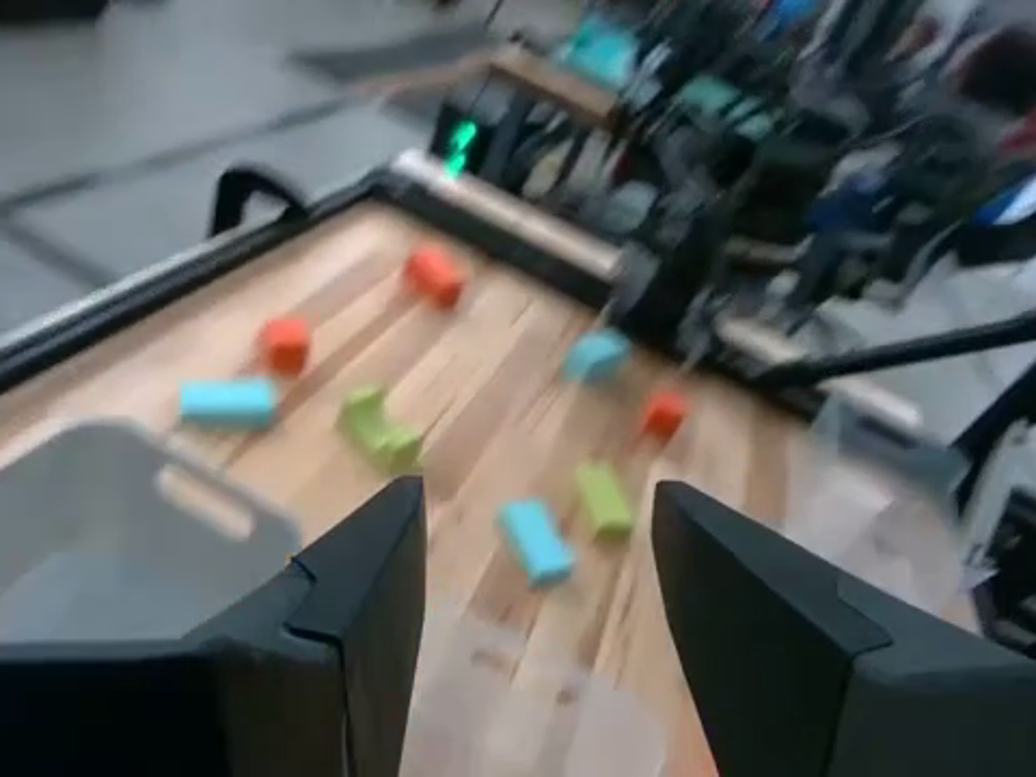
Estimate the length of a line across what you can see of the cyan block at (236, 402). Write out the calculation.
Real size: about 6.2 cm
Edge pixels: (180, 402), (275, 402)
Size in pixels = 275 - 180 = 95 px
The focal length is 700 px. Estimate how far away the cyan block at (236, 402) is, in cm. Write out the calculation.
Depth = focal length * real size / size in pixels = 700 * 6.2 / 95 = 45.7 cm
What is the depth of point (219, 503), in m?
0.434
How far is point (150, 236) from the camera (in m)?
2.123
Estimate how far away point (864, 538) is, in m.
0.629
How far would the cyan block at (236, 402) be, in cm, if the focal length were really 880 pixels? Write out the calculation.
Depth = focal length * real size / size in pixels = 880 * 6.2 / 95 = 57.4 cm
